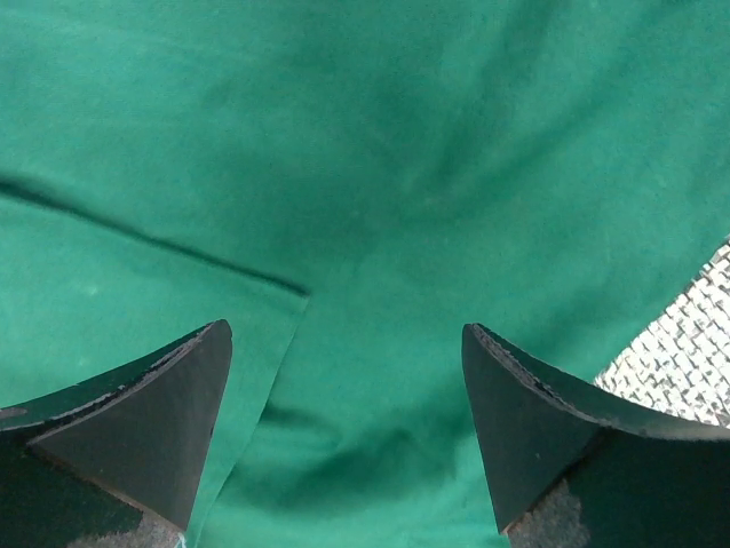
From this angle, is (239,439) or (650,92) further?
(239,439)

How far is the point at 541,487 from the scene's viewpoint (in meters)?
0.084

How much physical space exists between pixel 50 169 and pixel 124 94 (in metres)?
0.043

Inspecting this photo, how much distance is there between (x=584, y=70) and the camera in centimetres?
15.0

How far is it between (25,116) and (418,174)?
0.138 metres

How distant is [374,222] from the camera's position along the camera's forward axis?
7.00 inches

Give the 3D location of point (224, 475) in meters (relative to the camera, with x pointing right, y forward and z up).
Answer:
(-0.078, 0.248, -0.112)

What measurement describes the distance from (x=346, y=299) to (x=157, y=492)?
113mm

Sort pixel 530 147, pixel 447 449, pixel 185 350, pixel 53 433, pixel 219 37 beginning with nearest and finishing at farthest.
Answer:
pixel 53 433 → pixel 185 350 → pixel 219 37 → pixel 530 147 → pixel 447 449

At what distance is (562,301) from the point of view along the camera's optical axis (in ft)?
0.660

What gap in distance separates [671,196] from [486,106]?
0.278 ft

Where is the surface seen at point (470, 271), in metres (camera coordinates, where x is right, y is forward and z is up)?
(0.045, 0.191, 0.001)

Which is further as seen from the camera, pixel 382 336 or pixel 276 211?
pixel 382 336

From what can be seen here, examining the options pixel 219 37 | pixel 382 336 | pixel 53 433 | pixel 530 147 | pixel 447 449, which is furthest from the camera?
pixel 447 449

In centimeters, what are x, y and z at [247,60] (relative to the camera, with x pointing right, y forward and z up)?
(-3.8, 14.6, 6.9)

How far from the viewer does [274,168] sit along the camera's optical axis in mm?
165

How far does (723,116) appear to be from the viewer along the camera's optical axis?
0.522 ft

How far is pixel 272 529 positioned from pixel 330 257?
167 millimetres

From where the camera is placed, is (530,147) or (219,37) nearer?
(219,37)

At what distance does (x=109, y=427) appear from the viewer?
0.078m

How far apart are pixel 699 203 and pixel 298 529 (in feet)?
0.820

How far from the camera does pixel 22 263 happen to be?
18.4 centimetres

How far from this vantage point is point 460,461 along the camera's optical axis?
9.17 inches
